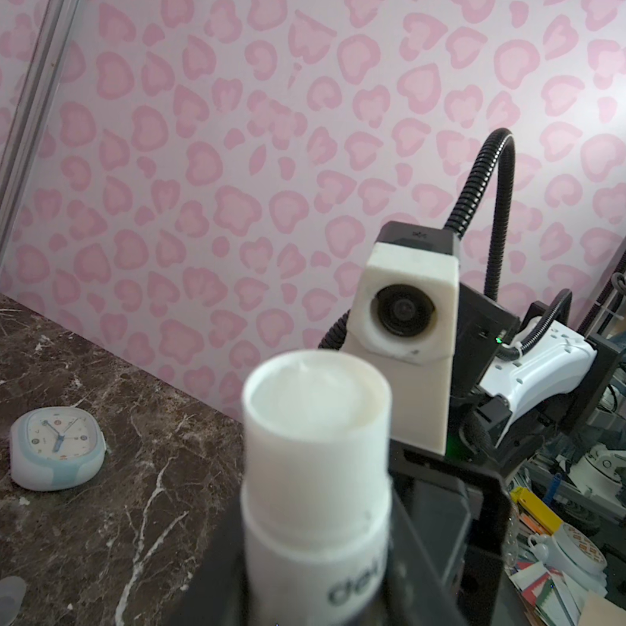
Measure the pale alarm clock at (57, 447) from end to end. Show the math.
Physical span ≈ 9.8 cm
Edges: (56, 406), (59, 489)
Apparent span = √((59 − 56)² + (489 − 406)²) = 83 px
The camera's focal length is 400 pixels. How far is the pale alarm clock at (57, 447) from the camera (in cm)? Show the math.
Distance from the camera = focal length × physical span ÷ apparent span = 400 × 9.8 ÷ 83 = 47.2 cm
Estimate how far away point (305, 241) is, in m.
0.723
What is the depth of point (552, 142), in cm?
66.5
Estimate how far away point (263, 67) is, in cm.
67.2
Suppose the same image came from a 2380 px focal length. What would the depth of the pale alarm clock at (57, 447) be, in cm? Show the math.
Distance from the camera = focal length × physical span ÷ apparent span = 2380 × 9.8 ÷ 83 = 281.0 cm
